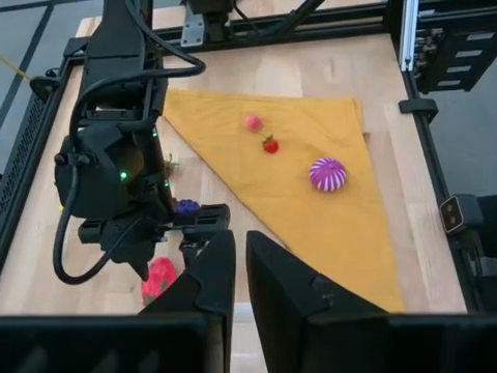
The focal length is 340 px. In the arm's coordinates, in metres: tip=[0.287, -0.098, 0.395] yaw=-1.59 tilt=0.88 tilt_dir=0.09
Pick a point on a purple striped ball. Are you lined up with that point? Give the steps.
Purple striped ball: pixel (328, 170)
Going straight down, the gripper lands at: (258, 349)
Gap right in the image ≈ 0.126 m
Gap up in the image ≈ 0.246 m
Image right, in the arm's axes = (cos(yaw), sin(yaw)) = (cos(-1.59), sin(-1.59)) = (-0.019, -1.000)
Image up, in the arm's axes = (-sin(yaw), cos(yaw)) = (1.000, -0.019)
Move = gap right × image right + gap up × image up = 0.126 × (-0.019, -1.000) + 0.246 × (1.000, -0.019) = (0.244, -0.131) m
Target = tip + move = (0.287, -0.098) + (0.244, -0.131) = (0.531, -0.229) m
Length of the move = √(0.244² + (-0.131)²) = 0.277 m
Lined up (within 0.02 m)? 0.277 ≥ 0.02, so no
